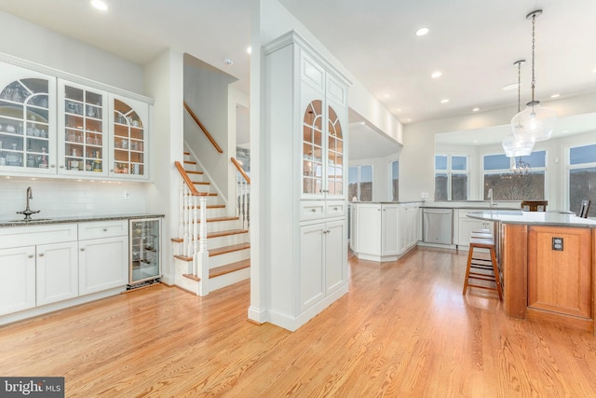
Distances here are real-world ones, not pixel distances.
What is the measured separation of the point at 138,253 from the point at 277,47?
2947 millimetres

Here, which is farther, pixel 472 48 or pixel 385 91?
pixel 385 91

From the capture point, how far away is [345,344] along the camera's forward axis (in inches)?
77.9

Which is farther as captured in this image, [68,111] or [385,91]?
[385,91]

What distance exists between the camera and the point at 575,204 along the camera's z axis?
5887mm

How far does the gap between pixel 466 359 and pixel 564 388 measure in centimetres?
49

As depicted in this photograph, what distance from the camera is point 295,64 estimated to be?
217 cm

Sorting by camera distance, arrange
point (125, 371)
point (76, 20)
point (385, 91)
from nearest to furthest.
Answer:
point (125, 371), point (76, 20), point (385, 91)

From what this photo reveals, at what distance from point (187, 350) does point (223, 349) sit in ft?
0.86

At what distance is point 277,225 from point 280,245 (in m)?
0.19

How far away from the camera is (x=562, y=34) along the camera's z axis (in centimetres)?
289

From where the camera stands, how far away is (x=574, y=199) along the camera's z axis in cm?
591

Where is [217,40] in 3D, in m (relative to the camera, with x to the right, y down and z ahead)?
(-0.96, -1.88, 3.01)

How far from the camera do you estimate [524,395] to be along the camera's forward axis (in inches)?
57.2

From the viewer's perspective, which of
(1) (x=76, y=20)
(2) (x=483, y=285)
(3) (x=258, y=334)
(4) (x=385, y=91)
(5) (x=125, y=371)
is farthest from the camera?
(4) (x=385, y=91)

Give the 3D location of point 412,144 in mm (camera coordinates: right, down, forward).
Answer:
(2875, -1385, 6391)

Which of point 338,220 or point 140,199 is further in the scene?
point 140,199

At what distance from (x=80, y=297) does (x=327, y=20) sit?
155 inches

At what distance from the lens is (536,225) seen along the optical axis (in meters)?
2.35

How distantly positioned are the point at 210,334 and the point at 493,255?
3.13 metres

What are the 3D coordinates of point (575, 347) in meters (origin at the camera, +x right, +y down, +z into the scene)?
(2.12, 1.13, 1.94)

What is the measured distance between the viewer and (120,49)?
10.7 ft

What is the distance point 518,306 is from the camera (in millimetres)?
2408
